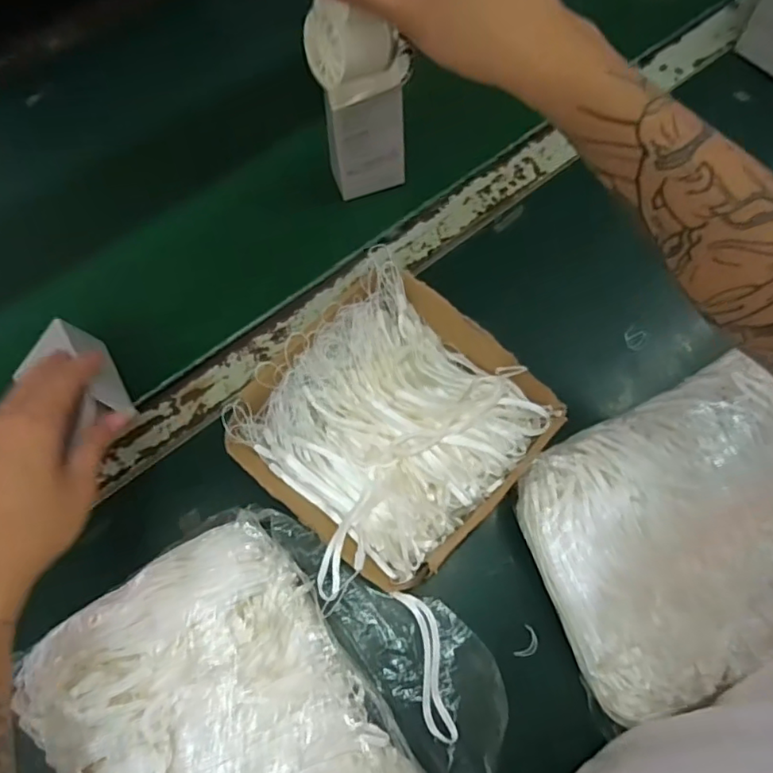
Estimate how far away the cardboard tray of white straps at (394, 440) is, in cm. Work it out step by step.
Endpoints: (526, 369), (321, 586)
Physical size ≈ 23.1 cm
Size in pixels = √((526 - 321)² + (586 - 369)²) = 299 px
Focal length ≈ 570 px
Distance from the camera = focal length · physical size / size in pixels = 570 · 23.1 / 299 = 44.0 cm
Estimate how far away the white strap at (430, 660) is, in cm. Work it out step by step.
Endpoints: (411, 595), (451, 746)
Physical size ≈ 11.4 cm
Size in pixels = √((451 - 411)² + (746 - 595)²) = 156 px
Distance from the camera = focal length · physical size / size in pixels = 570 · 11.4 / 156 = 41.7 cm
